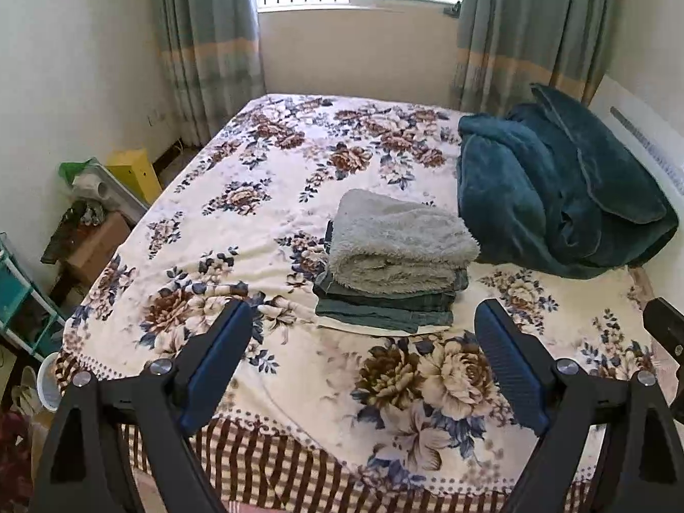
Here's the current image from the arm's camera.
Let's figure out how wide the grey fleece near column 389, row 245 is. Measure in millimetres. 282
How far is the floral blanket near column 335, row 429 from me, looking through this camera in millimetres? 508
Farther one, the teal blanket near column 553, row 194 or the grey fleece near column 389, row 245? teal blanket
